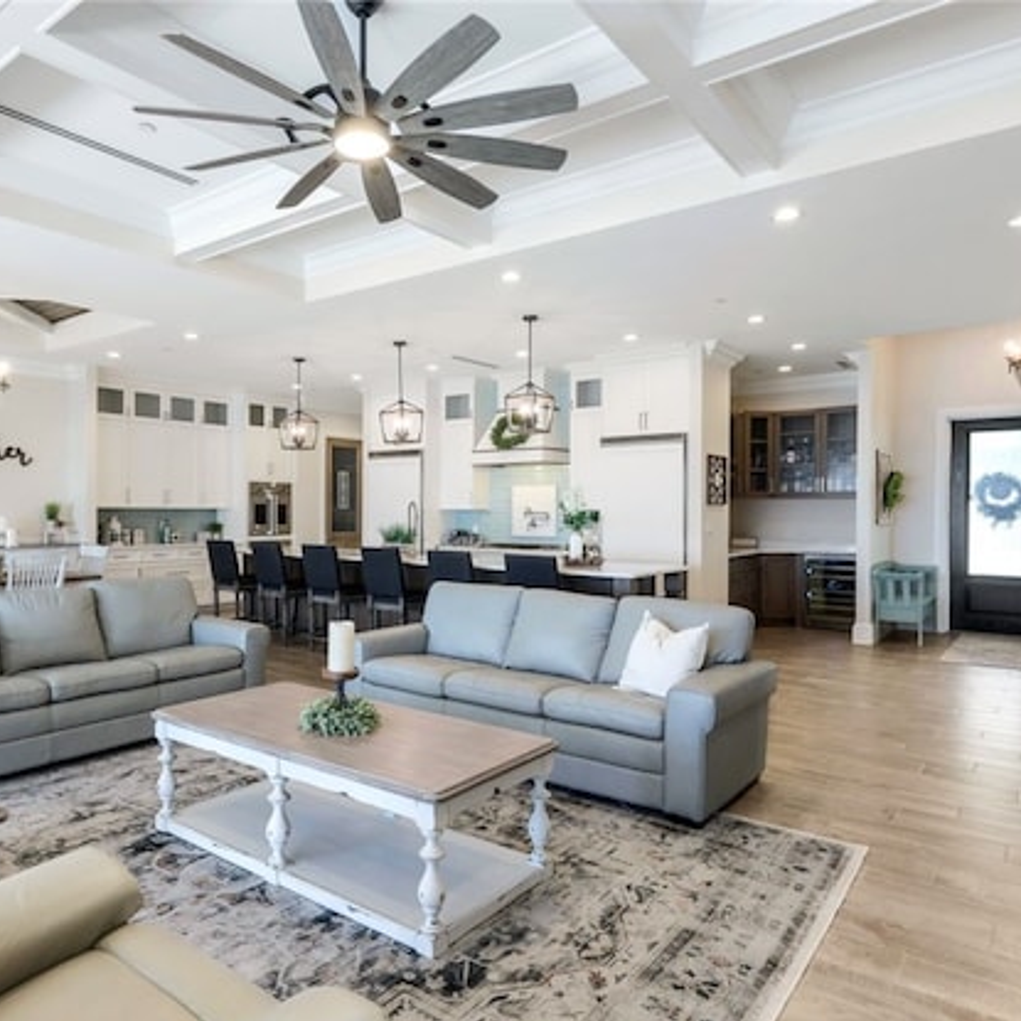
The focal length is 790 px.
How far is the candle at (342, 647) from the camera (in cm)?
299.4
